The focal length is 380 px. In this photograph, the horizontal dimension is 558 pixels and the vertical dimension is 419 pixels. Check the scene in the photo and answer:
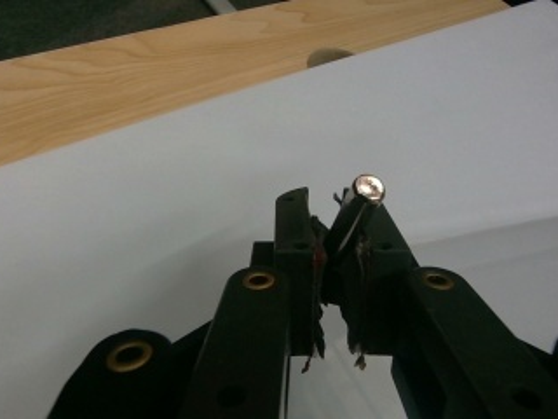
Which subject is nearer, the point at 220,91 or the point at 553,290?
the point at 553,290

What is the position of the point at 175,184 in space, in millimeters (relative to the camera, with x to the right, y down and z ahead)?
(-43, -11, 160)

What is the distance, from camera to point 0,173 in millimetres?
148

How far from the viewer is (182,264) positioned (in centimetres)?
14.1

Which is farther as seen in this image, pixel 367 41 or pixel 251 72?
pixel 367 41

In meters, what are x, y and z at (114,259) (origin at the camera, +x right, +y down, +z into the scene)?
(-0.059, 0.018, 0.137)

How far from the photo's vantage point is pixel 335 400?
0.12m

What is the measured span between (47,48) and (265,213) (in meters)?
1.26

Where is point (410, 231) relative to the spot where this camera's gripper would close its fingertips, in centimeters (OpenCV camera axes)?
(4.6, 0.8, 5.7)

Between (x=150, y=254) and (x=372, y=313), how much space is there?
9.4 cm

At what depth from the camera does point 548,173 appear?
209 millimetres

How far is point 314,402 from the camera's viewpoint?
123mm

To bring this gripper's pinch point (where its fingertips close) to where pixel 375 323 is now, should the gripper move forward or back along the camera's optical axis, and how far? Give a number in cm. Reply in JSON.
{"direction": "back", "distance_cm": 3.8}

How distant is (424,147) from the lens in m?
0.20

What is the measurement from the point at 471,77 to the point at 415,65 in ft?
0.13

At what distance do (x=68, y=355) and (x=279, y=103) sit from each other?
145 millimetres

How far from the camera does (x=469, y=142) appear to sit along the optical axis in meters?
0.21

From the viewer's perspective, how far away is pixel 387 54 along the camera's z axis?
24.5 cm

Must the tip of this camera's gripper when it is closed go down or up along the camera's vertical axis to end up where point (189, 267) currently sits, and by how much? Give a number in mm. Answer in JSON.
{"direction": "down", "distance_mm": 19}

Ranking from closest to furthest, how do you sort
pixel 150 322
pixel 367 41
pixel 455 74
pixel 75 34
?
pixel 150 322 → pixel 455 74 → pixel 367 41 → pixel 75 34

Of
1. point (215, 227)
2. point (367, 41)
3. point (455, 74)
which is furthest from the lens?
point (367, 41)

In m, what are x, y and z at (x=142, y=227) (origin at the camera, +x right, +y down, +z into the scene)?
(-0.052, 0.007, 0.146)

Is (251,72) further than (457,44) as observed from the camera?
No

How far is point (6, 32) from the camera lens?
43.63 inches

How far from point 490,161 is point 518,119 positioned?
0.05 metres

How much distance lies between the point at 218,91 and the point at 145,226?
112mm

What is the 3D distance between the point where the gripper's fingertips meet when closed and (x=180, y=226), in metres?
0.06
